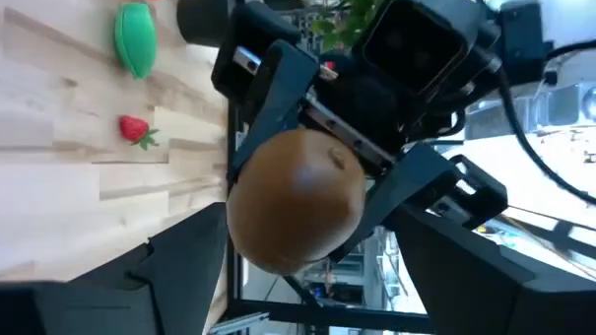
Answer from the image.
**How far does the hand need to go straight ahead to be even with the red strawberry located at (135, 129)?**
296 millimetres ahead.

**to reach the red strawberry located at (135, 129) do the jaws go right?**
no

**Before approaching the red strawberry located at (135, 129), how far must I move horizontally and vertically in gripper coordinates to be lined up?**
The gripper should go 199 millimetres left and 45 millimetres down.

